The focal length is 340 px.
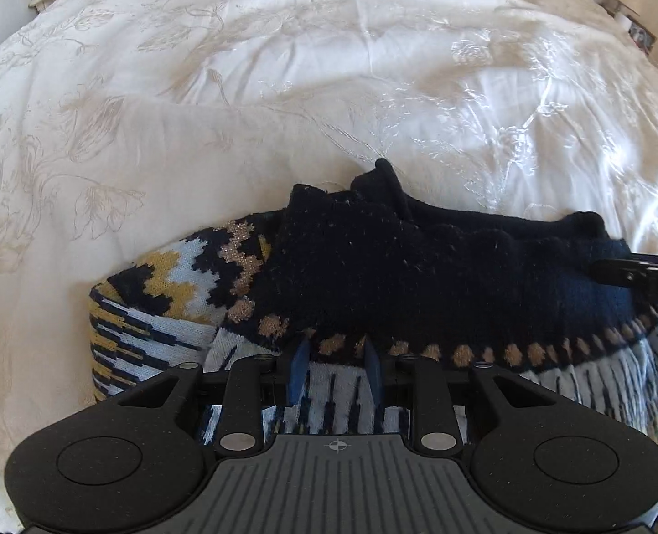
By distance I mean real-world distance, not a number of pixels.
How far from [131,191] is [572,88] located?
1.435ft

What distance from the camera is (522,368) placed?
0.146 m

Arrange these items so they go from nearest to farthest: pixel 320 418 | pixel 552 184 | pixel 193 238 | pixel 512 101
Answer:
1. pixel 320 418
2. pixel 193 238
3. pixel 552 184
4. pixel 512 101

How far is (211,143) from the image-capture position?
0.176 meters

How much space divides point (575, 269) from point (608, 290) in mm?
36

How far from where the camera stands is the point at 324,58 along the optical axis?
23.9 centimetres

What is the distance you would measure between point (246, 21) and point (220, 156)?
21.9cm

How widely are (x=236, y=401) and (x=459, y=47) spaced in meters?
0.378

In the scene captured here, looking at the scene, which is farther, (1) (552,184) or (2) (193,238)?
(1) (552,184)

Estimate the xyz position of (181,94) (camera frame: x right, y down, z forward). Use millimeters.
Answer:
(-104, -120, 200)

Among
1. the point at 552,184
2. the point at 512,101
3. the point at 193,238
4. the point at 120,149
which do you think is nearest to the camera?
the point at 193,238

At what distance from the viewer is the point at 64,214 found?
5.88 inches

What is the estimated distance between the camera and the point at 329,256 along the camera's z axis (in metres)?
0.156

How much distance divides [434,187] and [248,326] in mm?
136

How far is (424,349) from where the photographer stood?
149mm

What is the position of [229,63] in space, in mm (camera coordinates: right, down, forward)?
(-75, -151, 212)

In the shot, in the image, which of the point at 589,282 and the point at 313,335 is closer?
the point at 313,335

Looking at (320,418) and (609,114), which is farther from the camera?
(609,114)

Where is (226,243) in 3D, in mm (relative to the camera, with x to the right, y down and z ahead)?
(-49, -11, 157)

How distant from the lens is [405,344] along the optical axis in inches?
5.88

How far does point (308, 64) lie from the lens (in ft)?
0.758

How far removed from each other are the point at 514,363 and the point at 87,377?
208mm

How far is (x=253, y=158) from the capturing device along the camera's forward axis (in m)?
0.177
